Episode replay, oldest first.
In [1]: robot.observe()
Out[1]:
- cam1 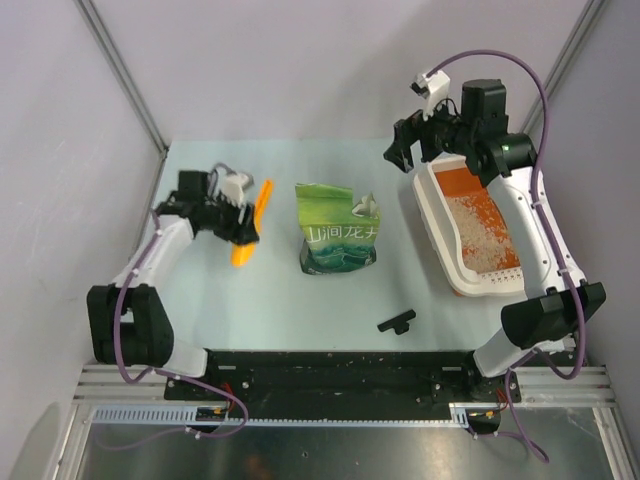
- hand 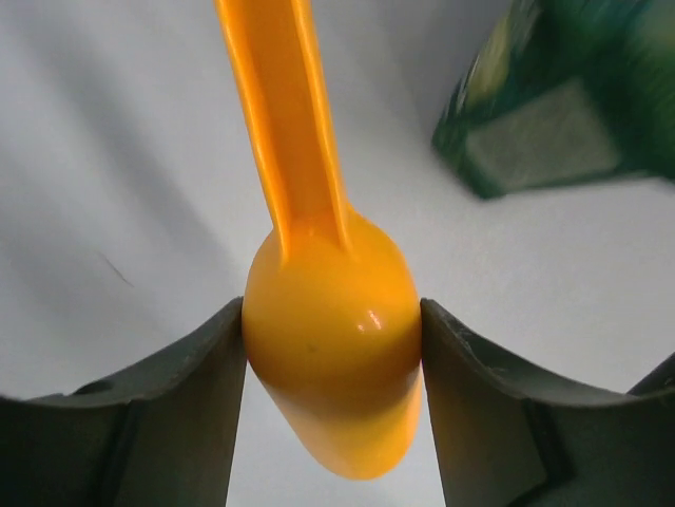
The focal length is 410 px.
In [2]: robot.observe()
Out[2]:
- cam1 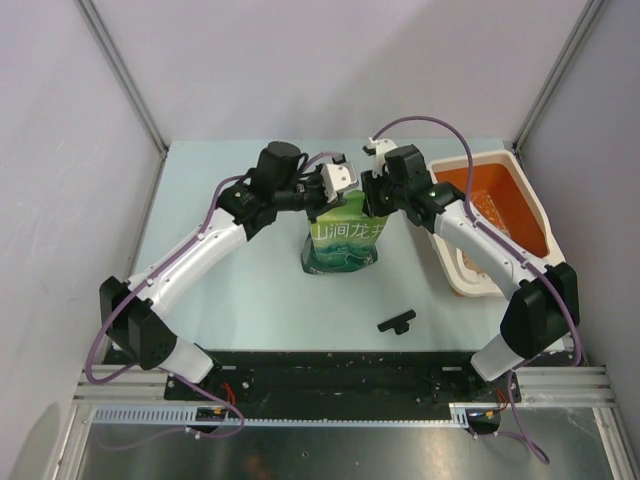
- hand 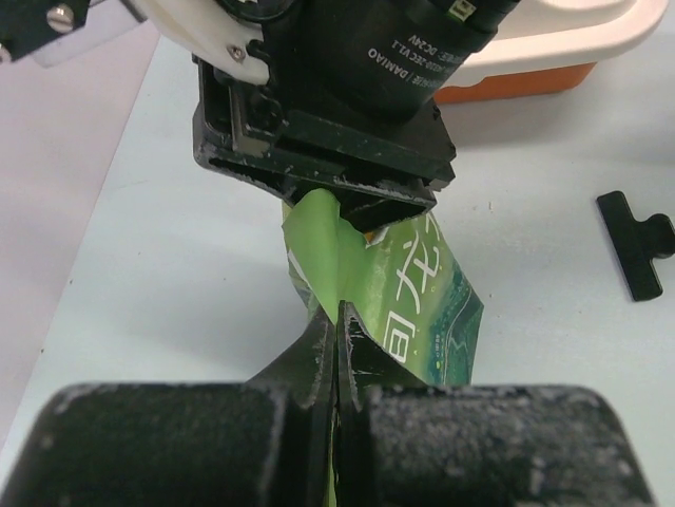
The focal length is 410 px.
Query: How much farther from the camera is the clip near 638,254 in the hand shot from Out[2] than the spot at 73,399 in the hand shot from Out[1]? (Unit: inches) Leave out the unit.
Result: 12.3
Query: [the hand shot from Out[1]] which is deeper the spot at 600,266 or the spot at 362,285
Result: spot at 600,266
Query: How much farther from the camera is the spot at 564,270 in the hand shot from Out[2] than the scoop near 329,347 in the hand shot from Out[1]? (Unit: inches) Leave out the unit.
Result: 11.3
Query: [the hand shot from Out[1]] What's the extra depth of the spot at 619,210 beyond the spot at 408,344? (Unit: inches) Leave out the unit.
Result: 7.3
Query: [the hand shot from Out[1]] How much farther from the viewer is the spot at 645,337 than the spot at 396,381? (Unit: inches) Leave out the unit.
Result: 8.0
